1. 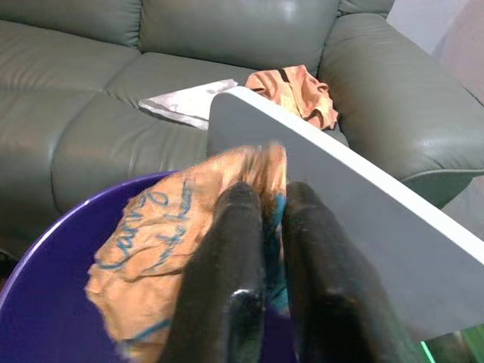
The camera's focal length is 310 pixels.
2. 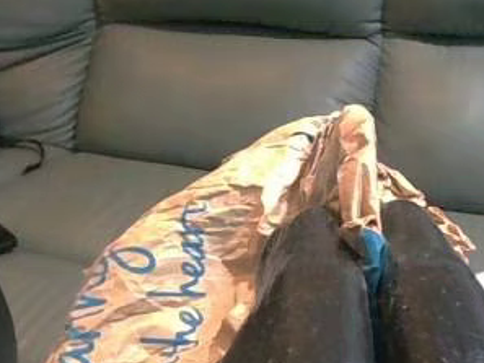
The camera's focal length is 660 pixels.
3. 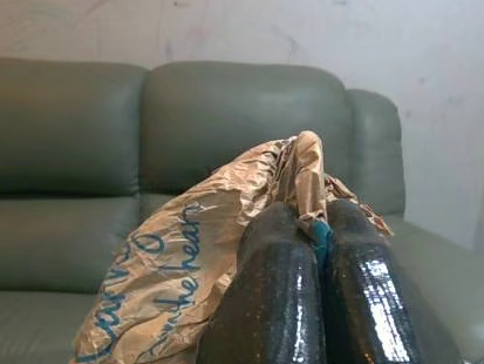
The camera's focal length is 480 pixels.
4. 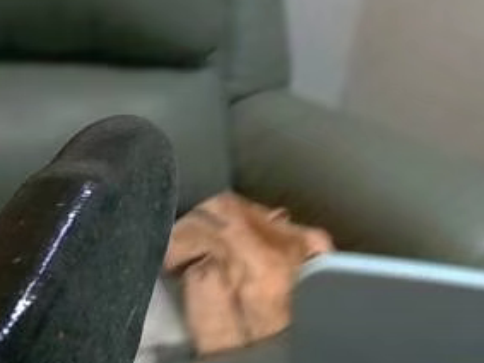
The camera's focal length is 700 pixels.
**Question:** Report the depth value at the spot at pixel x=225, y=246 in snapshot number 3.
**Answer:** Along the camera's viewing axis, the spot at pixel x=225, y=246 in snapshot number 3 is 127 millimeters out.

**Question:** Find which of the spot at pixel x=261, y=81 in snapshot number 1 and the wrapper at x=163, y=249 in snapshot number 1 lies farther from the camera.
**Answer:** Of the spot at pixel x=261, y=81 in snapshot number 1 and the wrapper at x=163, y=249 in snapshot number 1, the one sitting further away is the spot at pixel x=261, y=81 in snapshot number 1.

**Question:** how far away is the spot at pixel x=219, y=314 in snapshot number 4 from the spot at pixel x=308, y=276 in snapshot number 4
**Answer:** The actual distance between the spot at pixel x=308, y=276 in snapshot number 4 and the spot at pixel x=219, y=314 in snapshot number 4 is close to 297 millimeters.

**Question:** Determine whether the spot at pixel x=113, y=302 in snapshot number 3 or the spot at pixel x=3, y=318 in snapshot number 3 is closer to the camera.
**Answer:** Comparing the spot at pixel x=113, y=302 in snapshot number 3 with the spot at pixel x=3, y=318 in snapshot number 3, the nearer to the camera is the spot at pixel x=113, y=302 in snapshot number 3.

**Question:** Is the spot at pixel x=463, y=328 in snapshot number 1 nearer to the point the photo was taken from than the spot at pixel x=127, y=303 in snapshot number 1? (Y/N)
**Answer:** N.

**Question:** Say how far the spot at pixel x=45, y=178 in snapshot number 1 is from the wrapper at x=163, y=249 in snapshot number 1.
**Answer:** The estimated distance from the wrapper at x=163, y=249 in snapshot number 1 to the spot at pixel x=45, y=178 in snapshot number 1 is 538 millimeters.

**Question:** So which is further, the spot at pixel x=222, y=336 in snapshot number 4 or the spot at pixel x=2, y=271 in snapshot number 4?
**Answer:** Between the spot at pixel x=222, y=336 in snapshot number 4 and the spot at pixel x=2, y=271 in snapshot number 4, the object deeper in the scene is the spot at pixel x=222, y=336 in snapshot number 4.

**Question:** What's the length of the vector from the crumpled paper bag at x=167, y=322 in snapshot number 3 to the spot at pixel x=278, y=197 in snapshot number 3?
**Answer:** The actual distance between the crumpled paper bag at x=167, y=322 in snapshot number 3 and the spot at pixel x=278, y=197 in snapshot number 3 is close to 44 millimeters.

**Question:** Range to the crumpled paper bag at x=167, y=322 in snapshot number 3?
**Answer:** The crumpled paper bag at x=167, y=322 in snapshot number 3 is at a depth of 110 millimeters.

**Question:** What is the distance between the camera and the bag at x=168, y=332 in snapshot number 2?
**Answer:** Relative to the camera, the bag at x=168, y=332 in snapshot number 2 sits at a depth of 122 millimeters.

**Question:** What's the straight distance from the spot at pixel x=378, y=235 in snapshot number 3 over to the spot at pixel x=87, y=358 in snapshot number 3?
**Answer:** The Euclidean distance from the spot at pixel x=378, y=235 in snapshot number 3 to the spot at pixel x=87, y=358 in snapshot number 3 measures 70 millimeters.

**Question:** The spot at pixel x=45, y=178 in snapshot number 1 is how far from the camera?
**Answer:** The distance between the lens and the spot at pixel x=45, y=178 in snapshot number 1 is 553 millimeters.

